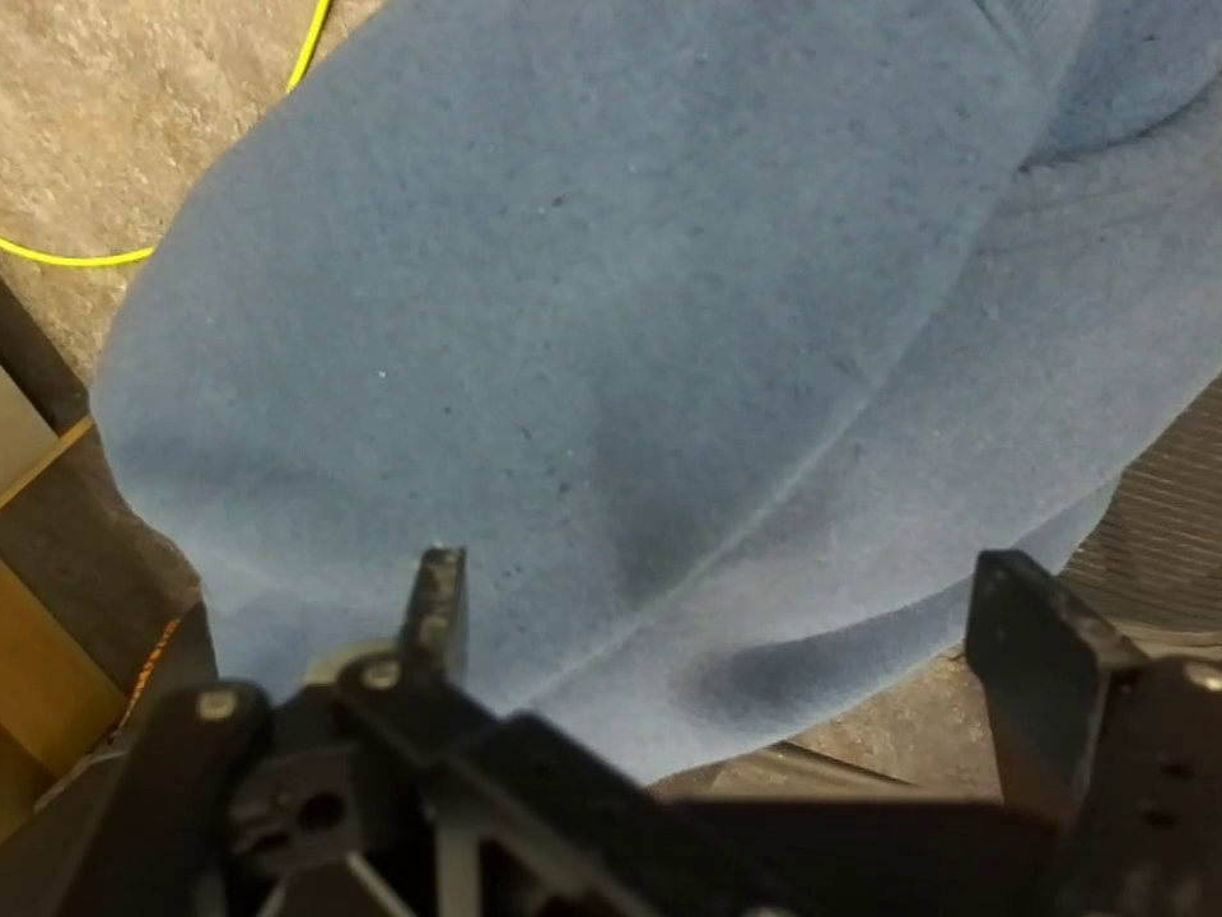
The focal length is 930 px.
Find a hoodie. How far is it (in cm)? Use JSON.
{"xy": [607, 293], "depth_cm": 17.5}
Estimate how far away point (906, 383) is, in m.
0.185
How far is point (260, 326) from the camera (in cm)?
22.6
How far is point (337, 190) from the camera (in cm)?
20.4
